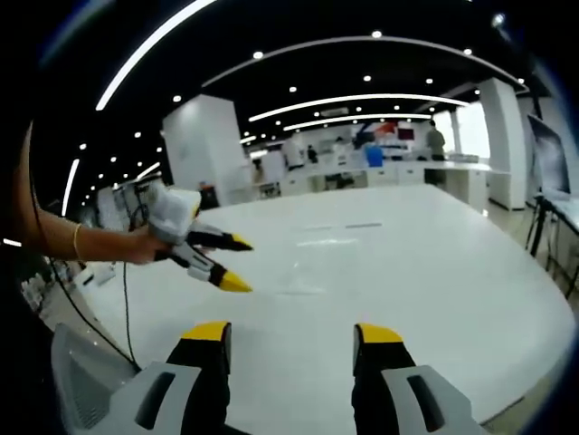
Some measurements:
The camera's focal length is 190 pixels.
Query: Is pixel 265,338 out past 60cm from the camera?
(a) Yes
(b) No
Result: b
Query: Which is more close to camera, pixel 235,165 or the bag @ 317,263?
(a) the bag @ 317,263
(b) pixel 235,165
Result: a
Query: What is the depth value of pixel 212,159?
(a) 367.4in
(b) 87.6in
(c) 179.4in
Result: b
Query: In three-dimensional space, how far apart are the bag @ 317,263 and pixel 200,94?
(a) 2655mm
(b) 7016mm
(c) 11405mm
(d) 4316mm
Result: a
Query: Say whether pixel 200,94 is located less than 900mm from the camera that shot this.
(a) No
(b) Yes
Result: a
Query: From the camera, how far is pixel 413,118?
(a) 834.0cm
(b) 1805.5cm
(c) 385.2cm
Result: c
